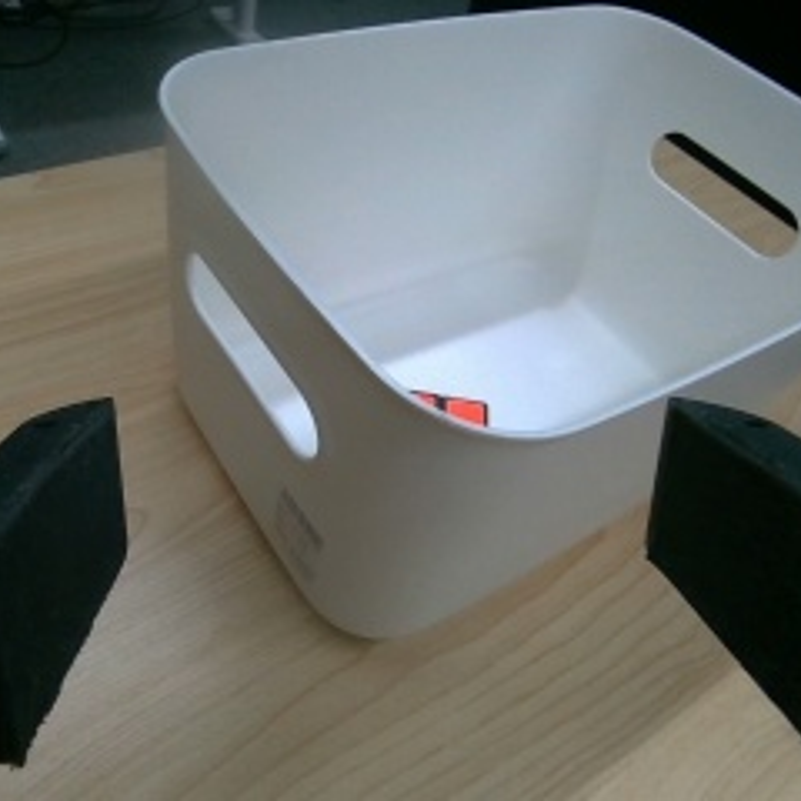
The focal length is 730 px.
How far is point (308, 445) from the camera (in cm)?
32.9
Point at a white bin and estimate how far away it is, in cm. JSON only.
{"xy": [448, 238], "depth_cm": 39.8}
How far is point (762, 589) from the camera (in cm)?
7.6
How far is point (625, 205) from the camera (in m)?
0.385
